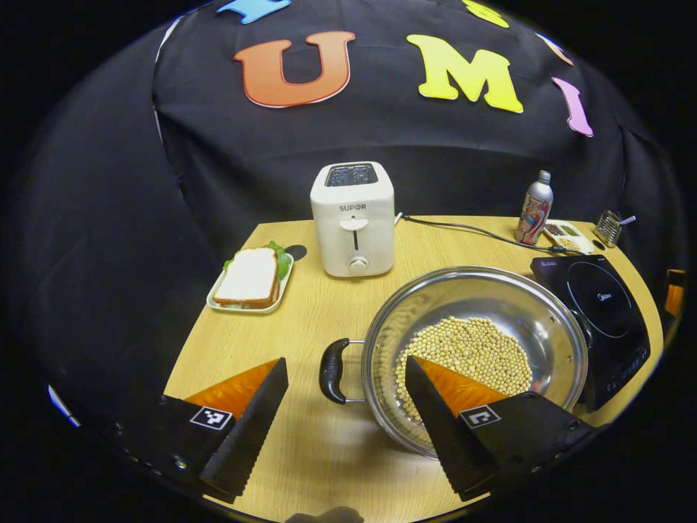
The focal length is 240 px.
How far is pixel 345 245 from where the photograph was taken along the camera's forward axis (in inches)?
13.37

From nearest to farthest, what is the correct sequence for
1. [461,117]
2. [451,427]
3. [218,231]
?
[451,427] → [461,117] → [218,231]

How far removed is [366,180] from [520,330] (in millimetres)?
330

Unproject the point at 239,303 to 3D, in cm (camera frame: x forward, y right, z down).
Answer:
(31.4, -16.3, 7.1)

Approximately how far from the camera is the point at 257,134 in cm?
47.3

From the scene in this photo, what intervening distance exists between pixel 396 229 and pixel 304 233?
20.7cm

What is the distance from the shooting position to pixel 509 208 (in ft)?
1.975

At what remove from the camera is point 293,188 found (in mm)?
579

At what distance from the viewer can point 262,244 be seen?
486 millimetres

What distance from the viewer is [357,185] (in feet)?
1.040

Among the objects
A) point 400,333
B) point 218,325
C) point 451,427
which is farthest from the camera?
point 218,325

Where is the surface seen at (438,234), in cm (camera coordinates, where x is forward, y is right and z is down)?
(47.4, 19.4, -6.6)

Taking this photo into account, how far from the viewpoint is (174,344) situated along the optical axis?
0.500 m

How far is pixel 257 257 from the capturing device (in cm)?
37.6

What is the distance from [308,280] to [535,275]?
397 mm

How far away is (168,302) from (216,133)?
1.758 ft

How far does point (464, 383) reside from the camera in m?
0.099

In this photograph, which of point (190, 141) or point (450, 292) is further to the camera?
point (190, 141)

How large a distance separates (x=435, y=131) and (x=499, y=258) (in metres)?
0.387

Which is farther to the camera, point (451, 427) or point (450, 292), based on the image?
point (450, 292)

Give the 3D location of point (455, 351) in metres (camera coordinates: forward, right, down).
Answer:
(0.240, 0.129, 0.122)

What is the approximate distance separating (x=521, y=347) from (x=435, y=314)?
132mm

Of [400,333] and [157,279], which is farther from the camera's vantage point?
[157,279]
